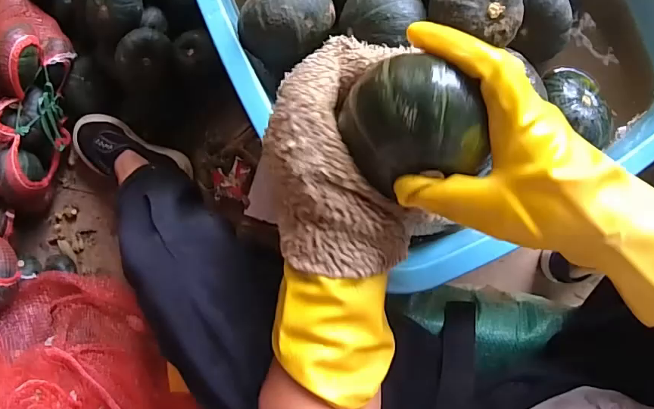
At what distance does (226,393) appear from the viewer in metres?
0.323

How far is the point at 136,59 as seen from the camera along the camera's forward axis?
0.603 m

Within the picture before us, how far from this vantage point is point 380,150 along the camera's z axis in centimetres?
25.8

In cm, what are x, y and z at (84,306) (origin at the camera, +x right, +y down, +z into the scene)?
(-40.7, 18.1, 69.7)

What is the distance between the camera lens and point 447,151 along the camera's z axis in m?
0.244

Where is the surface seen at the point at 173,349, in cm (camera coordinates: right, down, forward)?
(-11.6, 11.3, 33.2)

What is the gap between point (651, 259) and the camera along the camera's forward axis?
21.9 centimetres

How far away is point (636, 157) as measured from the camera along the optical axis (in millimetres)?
348

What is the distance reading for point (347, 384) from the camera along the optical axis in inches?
11.40

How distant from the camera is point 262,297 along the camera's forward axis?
1.103 ft

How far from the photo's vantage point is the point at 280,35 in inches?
14.62

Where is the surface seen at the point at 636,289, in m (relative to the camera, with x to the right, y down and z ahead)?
(0.184, 0.057, 0.232)
